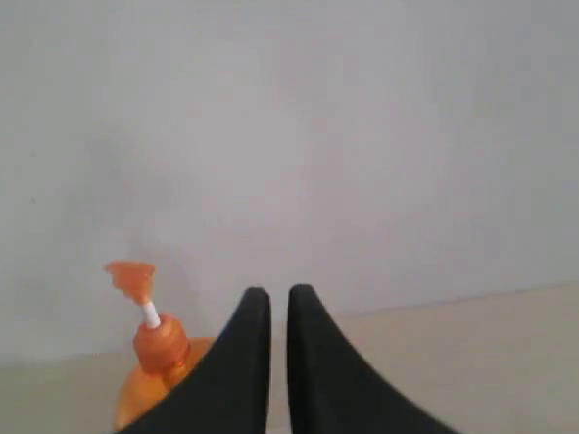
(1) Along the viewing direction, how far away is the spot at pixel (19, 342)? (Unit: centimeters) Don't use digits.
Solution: seventy-six centimetres
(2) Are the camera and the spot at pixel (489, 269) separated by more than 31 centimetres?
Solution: yep
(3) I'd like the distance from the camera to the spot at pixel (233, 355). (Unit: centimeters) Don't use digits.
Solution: nine centimetres
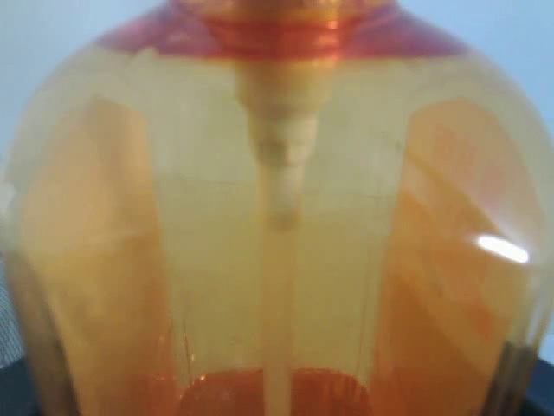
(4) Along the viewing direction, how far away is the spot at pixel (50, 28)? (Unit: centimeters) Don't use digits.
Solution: forty-nine centimetres
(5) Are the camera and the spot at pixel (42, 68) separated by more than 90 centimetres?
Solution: nope
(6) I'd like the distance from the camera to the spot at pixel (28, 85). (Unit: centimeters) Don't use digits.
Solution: fifty-one centimetres
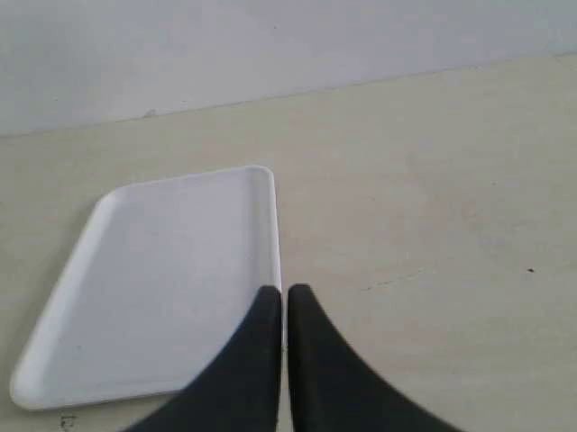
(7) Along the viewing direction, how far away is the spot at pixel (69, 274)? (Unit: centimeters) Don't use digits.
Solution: forty-one centimetres
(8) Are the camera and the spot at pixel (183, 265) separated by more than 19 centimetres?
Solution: yep
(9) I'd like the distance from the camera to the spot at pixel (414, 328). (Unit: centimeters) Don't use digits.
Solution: thirty-one centimetres
